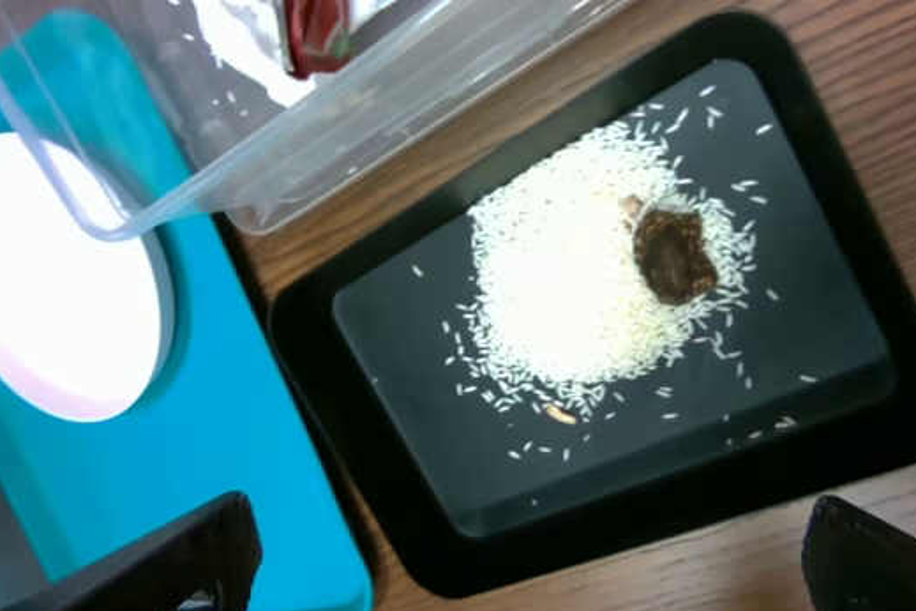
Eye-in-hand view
How close are the fingertips to the black tray @ (491,520), distance-wise?
[a] 25.2 cm
[b] 38.2 cm
[a]

